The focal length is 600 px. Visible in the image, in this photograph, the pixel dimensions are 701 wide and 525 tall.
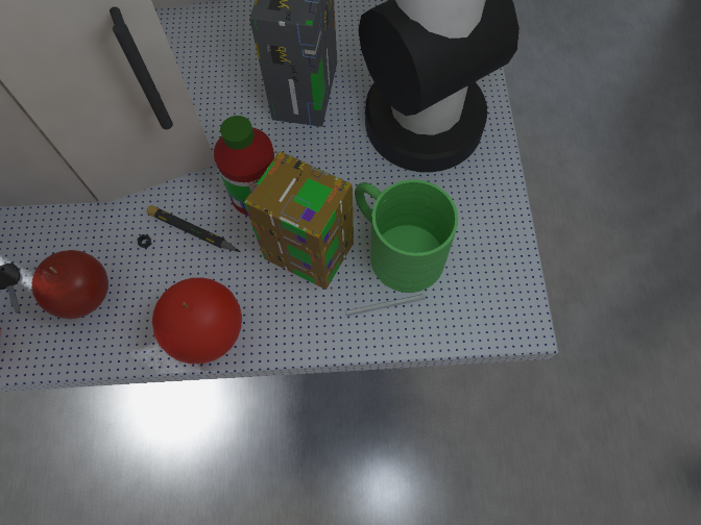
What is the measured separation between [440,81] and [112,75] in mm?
292

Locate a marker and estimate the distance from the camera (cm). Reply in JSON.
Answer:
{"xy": [190, 228], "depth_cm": 64.8}

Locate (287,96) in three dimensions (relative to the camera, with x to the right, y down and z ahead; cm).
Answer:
(-7.0, -18.6, 66.9)

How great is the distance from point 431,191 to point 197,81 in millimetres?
350

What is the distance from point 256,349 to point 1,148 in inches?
12.14

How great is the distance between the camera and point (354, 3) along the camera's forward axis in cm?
79.0

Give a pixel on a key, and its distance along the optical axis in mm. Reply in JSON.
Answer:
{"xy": [7, 281], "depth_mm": 635}

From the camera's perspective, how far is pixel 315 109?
683 mm

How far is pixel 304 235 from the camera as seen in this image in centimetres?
52.5

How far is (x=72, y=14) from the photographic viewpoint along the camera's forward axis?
0.459 meters

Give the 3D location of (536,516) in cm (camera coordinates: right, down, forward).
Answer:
(42.7, 58.3, 135.9)

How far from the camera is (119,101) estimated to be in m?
0.552

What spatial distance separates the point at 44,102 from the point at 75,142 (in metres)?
0.059

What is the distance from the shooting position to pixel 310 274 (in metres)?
0.610

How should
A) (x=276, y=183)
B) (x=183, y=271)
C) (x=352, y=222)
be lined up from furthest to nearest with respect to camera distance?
1. (x=183, y=271)
2. (x=352, y=222)
3. (x=276, y=183)

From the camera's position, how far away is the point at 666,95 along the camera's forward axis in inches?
71.97

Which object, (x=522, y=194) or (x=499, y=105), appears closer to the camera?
(x=522, y=194)

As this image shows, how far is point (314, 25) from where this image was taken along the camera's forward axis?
574 millimetres

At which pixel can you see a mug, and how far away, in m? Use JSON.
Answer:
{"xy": [409, 229], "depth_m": 0.651}
